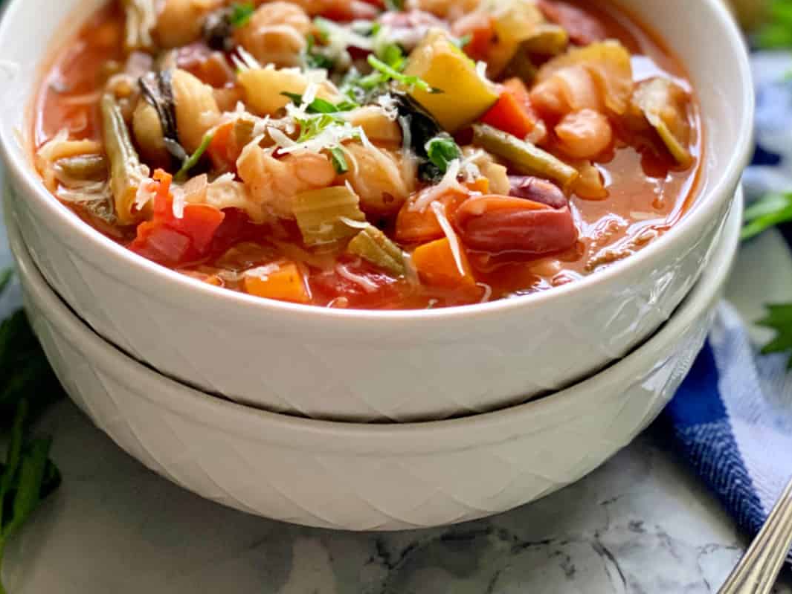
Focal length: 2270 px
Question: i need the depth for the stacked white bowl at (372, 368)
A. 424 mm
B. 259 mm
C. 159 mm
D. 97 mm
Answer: A

